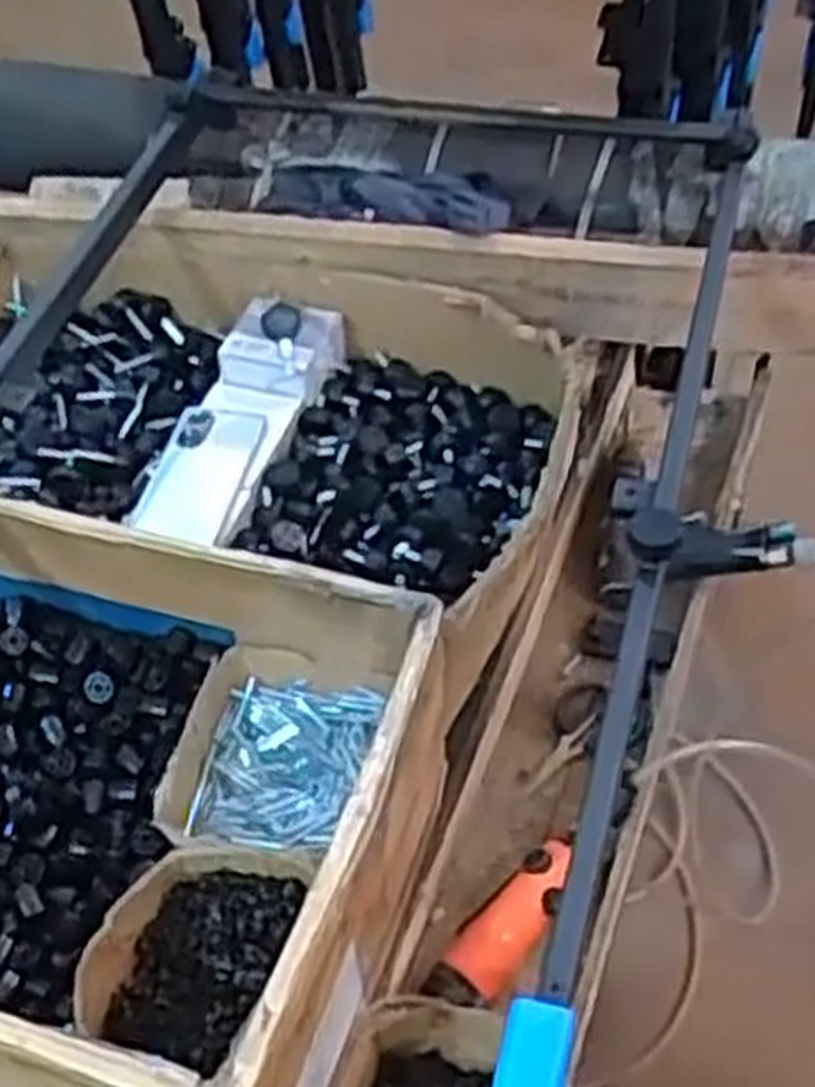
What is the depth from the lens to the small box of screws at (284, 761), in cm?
90.2
